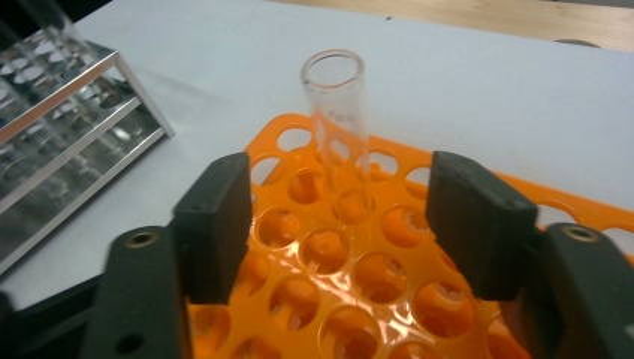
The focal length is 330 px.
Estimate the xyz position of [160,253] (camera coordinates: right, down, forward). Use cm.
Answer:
(-3.1, 1.5, 6.5)

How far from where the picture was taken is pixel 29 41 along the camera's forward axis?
0.23 metres

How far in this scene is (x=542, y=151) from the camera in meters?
0.19

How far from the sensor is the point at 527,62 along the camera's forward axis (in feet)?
0.77

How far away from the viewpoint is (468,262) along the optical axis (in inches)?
3.21

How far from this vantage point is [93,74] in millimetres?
194

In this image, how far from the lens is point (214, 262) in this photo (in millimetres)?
72

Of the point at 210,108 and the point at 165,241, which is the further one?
the point at 210,108

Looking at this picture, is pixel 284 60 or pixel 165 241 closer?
pixel 165 241

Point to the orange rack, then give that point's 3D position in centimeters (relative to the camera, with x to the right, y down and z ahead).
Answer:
(389, 286), at (2.5, 3.7, 11.1)

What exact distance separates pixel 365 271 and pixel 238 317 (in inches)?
1.87

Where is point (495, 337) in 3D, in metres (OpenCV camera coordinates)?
(0.054, 0.047, 0.097)

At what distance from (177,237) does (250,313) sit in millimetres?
55

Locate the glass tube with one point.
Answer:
(334, 121)

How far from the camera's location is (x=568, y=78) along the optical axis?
0.718 feet

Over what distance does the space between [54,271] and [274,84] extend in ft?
0.66

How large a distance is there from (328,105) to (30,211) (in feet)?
0.73

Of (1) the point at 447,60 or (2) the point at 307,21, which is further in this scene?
(2) the point at 307,21

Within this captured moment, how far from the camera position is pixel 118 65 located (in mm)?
205
